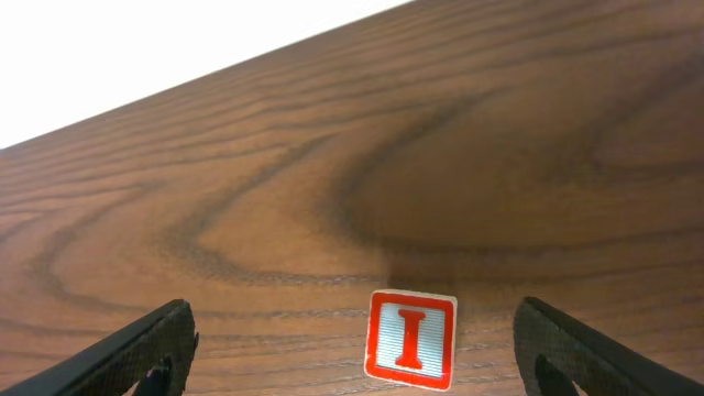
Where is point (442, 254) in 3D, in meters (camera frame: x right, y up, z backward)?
(0.041, -0.026, -0.157)

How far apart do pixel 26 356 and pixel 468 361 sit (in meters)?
0.26

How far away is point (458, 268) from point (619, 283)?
5.9cm

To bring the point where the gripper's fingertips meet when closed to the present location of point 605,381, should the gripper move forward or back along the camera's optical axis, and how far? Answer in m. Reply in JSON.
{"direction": "back", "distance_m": 0.036}

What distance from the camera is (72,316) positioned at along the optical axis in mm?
212

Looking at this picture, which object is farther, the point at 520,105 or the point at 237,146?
the point at 237,146

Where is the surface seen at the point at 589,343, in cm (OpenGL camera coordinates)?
(4.7, -2.9, -6.9)

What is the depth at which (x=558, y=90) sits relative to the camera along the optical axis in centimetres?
15.8

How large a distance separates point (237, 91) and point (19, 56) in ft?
0.50

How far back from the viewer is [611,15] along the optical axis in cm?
15.8

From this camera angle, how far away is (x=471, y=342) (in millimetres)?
145

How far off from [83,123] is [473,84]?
0.26 meters

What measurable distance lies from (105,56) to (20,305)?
17.0 cm

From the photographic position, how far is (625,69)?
0.497ft

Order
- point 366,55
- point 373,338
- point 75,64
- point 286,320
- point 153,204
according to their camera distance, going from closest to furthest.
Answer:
point 373,338 → point 286,320 → point 366,55 → point 153,204 → point 75,64

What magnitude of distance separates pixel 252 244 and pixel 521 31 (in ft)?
0.56

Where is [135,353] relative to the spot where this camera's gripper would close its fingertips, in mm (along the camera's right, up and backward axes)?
(-45, 2, 21)

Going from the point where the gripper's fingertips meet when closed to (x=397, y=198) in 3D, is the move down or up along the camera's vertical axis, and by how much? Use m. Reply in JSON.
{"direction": "up", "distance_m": 0.034}

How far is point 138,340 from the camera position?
75 mm

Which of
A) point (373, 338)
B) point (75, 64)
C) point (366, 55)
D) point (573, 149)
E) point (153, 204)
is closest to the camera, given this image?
point (373, 338)

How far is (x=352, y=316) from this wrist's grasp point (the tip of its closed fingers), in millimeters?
70

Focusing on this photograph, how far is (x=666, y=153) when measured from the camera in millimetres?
140

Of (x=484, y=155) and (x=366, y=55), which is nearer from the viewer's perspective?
(x=484, y=155)

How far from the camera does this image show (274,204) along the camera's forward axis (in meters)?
0.19

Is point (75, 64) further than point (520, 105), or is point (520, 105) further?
point (75, 64)

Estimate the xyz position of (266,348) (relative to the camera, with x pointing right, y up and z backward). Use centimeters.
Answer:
(-3.9, -7.3, -17.1)

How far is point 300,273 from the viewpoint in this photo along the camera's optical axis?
0.17 metres
